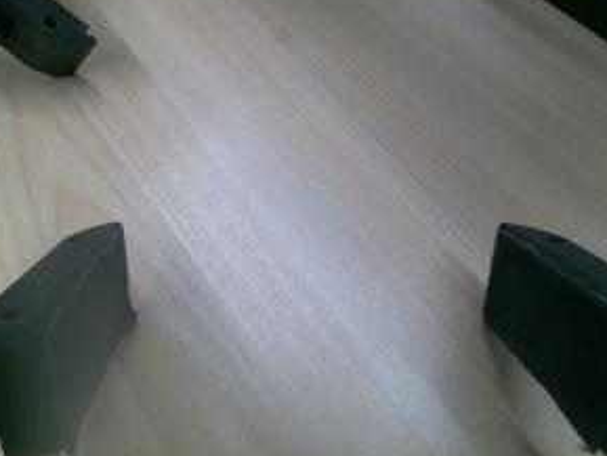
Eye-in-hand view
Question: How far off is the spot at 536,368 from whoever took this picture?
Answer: Approximately 7.9 centimeters.

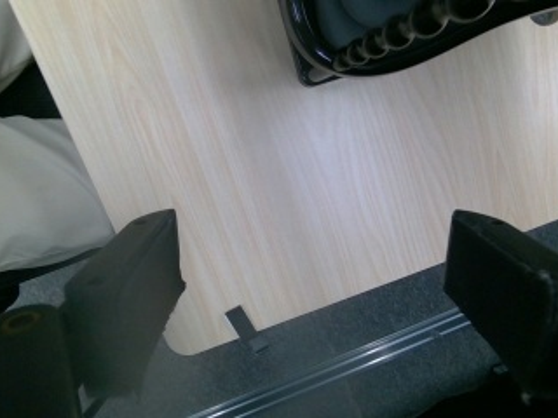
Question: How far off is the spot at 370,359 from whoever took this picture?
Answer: Approximately 122.7 centimeters.

